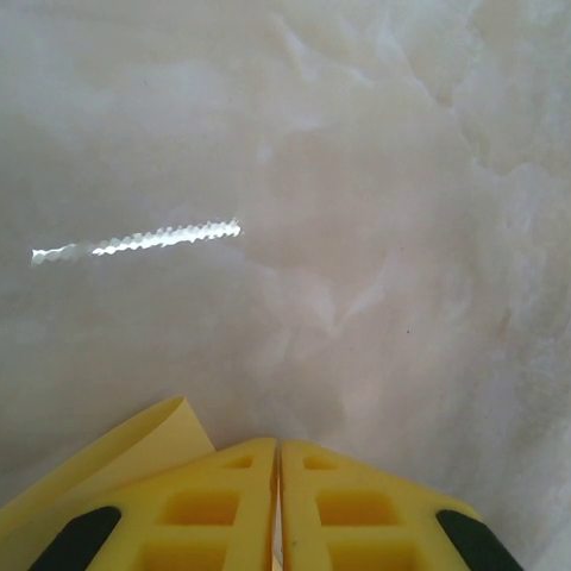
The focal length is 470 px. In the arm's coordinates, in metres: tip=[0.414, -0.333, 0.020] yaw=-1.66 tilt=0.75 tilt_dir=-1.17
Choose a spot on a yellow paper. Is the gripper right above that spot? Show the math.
Yellow paper: at (165, 437)
Spot straight below the gripper: (273, 457)
Offset right in the picture ≈ -0.025 m
Offset up in the picture ≈ 0.012 m
Picture right, in the arm's axes = (cos(yaw), sin(yaw)) = (cos(-1.66), sin(-1.66)) = (-0.089, -0.996)
Picture up, in the arm's axes = (-sin(yaw), cos(yaw)) = (0.996, -0.089)
Move = offset right · picture right + offset up · picture up = -0.025 · (-0.089, -0.996) + 0.012 · (0.996, -0.089) = (0.014, 0.024) m
Target = tip + move = (0.414, -0.333) + (0.014, 0.024) = (0.428, -0.309) m
Length of the move = √(0.014² + 0.024²) = 0.028 m
Lined up (within 0.02 m)? 0.028 ≥ 0.02, so no
